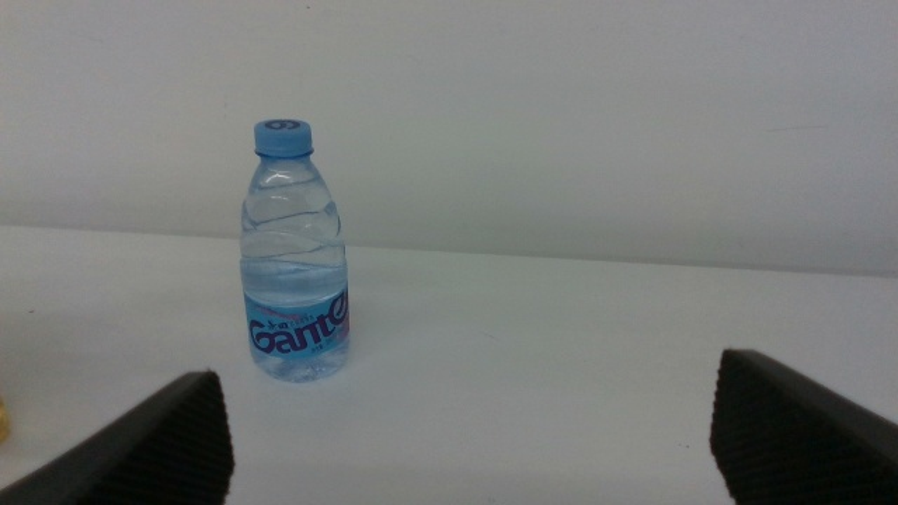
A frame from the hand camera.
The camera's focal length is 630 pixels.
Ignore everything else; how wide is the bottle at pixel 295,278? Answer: Roughly 6.3cm.
